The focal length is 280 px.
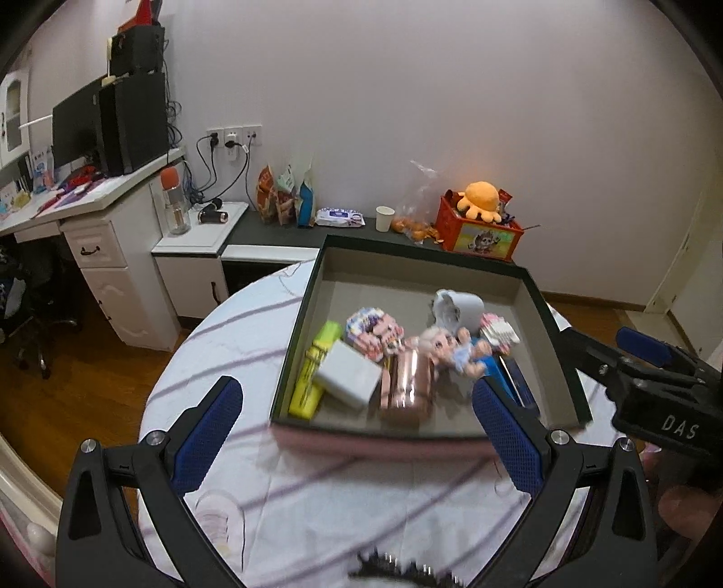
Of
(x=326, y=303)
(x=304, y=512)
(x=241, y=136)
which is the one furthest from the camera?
(x=241, y=136)

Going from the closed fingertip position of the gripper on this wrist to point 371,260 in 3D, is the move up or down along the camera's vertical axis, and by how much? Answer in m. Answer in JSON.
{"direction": "up", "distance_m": 0.082}

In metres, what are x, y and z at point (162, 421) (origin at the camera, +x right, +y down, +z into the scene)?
(-0.176, 0.113, 0.192)

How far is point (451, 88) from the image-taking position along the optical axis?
31.52 inches

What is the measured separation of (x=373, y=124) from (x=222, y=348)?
996mm

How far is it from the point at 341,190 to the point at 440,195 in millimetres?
426

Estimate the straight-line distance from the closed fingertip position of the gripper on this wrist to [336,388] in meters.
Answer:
0.100

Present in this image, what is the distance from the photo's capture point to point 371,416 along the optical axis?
22.8 centimetres

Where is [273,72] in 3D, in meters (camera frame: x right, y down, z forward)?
(-0.305, -0.850, 0.759)

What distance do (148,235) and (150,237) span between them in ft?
0.052

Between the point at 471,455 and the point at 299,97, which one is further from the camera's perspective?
the point at 299,97

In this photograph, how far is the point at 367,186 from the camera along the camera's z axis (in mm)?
1097

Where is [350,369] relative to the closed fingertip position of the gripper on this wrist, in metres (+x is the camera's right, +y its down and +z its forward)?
(-0.003, 0.025, 0.098)

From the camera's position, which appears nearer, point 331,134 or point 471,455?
point 471,455

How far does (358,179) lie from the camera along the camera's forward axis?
1077 mm

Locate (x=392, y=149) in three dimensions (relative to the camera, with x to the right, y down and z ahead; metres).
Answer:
(0.152, -0.590, 0.986)

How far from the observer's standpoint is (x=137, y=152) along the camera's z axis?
65.7cm

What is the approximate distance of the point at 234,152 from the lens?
0.957 m

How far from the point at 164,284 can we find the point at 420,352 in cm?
110.2

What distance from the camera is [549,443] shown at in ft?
0.197

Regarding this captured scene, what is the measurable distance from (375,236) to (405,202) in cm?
19.1

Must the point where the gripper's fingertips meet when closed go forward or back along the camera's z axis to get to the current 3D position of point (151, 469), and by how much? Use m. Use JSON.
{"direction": "back", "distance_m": 0.083}

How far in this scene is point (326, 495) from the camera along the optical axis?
0.174m

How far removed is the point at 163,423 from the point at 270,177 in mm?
1025

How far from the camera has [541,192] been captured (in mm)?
1064

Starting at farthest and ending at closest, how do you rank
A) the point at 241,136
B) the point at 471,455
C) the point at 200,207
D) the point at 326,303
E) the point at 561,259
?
the point at 561,259
the point at 200,207
the point at 241,136
the point at 326,303
the point at 471,455

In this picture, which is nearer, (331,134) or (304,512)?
(304,512)
